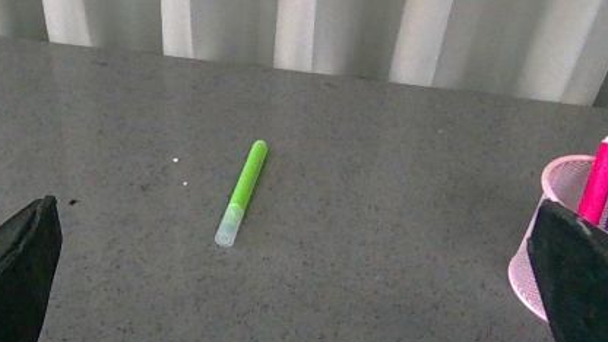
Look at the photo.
How far away is the pink pen from the hand's fingertips? (in cm) Answer: 36.0
Which way is the green marker from the fingertips, left or right, and how far? (in cm) Positive means right. Answer: -1.3
Tell me the along-axis distance from the gripper's tips to the green marker. (in cm) Answer: 29.2
